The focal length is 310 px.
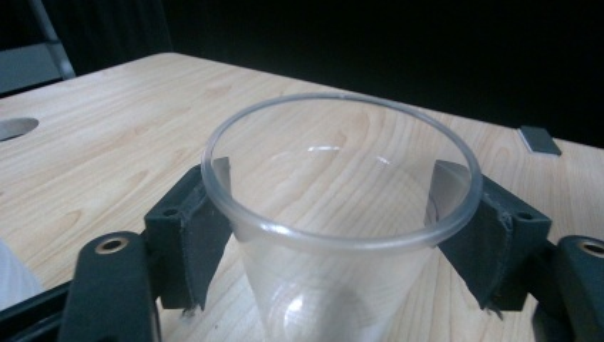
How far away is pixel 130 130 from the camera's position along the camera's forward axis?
0.928 ft

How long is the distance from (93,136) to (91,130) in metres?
0.014

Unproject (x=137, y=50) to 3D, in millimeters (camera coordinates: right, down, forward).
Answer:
(-1116, -820, 2083)

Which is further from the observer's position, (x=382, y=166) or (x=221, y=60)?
(x=221, y=60)

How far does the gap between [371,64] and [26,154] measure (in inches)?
27.98

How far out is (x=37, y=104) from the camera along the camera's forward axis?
32.7cm

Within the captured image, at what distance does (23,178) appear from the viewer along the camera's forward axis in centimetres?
22.4

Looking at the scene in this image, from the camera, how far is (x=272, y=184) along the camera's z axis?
107 mm

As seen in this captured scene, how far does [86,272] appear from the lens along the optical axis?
2.28 inches

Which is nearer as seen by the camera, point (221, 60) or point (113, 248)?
point (113, 248)

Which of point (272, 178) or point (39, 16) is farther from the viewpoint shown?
point (39, 16)

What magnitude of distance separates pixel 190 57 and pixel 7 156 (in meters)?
0.274

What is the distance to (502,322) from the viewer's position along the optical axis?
0.459 ft

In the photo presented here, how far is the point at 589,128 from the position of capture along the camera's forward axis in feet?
1.700

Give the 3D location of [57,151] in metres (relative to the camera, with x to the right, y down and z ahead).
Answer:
(-0.202, -0.016, 0.253)

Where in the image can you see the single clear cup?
[342,214]

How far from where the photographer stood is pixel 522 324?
0.139 meters

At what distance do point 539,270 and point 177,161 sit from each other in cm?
23.2
